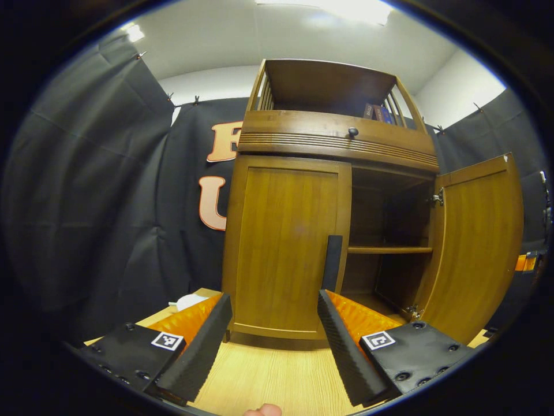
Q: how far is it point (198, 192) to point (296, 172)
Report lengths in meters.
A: I'd say 0.735m.
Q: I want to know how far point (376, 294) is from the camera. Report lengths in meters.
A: The depth is 0.646m.
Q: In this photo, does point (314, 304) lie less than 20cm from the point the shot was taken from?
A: nope
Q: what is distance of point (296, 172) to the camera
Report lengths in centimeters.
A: Maybe 42.3cm.
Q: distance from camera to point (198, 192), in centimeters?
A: It's about 97.1cm away.
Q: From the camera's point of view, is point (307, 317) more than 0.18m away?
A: yep
